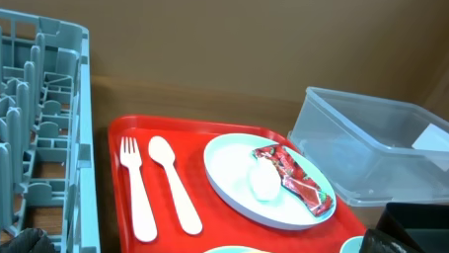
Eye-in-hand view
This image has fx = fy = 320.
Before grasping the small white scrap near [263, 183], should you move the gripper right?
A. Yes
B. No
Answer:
A.
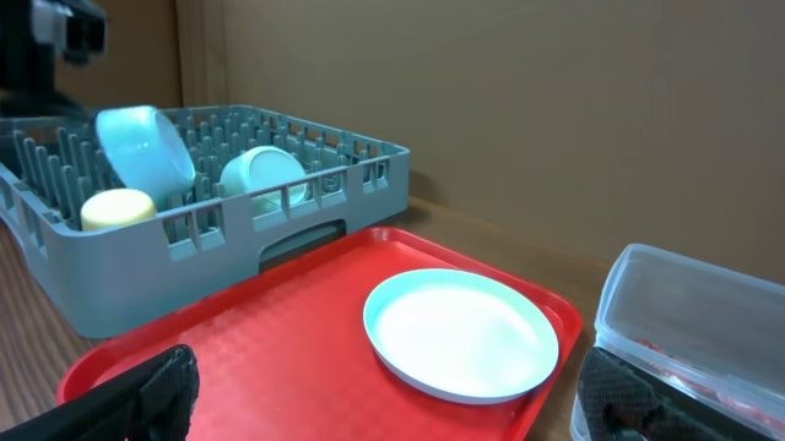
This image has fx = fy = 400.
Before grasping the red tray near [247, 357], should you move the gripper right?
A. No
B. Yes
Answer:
A.
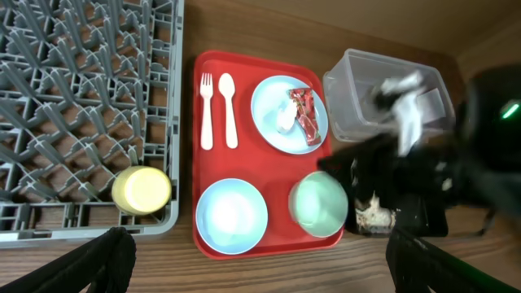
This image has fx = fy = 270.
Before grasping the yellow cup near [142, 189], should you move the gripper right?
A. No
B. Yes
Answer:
A.
